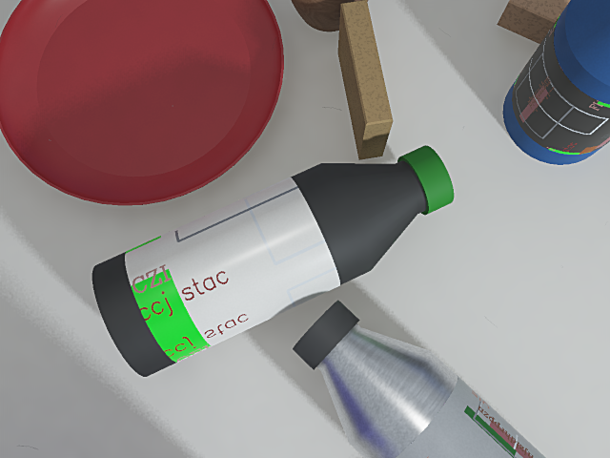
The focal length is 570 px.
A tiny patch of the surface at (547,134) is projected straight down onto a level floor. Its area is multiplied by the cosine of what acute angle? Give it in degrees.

90°

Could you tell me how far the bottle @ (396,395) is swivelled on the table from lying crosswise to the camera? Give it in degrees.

44°

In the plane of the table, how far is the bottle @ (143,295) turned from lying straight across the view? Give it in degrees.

25°

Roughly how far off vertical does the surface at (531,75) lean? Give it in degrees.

0°

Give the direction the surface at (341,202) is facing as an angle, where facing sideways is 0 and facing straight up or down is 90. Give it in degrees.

89°

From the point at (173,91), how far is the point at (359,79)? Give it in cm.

11 cm

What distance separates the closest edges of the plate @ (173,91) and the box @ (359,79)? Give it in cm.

3 cm

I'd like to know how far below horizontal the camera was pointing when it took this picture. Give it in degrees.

76°

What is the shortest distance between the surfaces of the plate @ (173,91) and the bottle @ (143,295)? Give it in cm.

2 cm

